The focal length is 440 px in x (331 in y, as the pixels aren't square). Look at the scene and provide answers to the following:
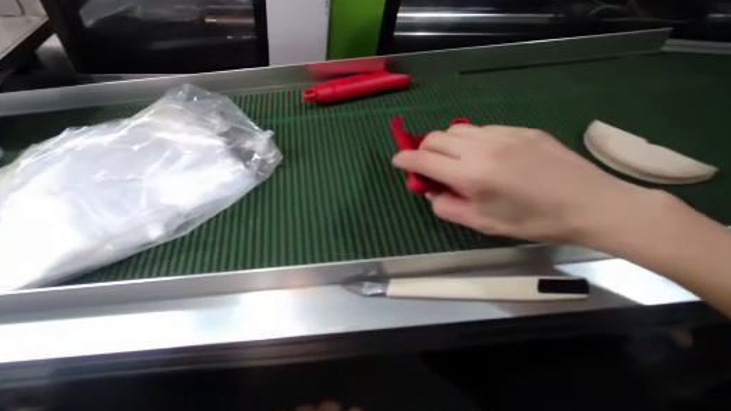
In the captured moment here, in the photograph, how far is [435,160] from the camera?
0.968 feet

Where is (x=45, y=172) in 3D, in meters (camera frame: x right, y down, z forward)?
(-0.291, -0.036, 0.386)

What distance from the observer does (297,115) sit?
0.46m

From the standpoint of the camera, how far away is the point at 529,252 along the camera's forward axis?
361 mm

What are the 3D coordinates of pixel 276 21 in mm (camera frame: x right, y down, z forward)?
(-112, -303, 495)

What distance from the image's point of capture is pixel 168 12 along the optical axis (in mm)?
646

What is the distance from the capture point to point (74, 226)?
367 millimetres

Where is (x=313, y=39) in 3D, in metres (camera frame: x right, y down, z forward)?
(-0.066, -0.286, 0.531)

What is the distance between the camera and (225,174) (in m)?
0.41

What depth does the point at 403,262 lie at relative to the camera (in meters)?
0.35

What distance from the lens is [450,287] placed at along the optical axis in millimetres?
335

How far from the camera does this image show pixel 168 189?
15.55 inches
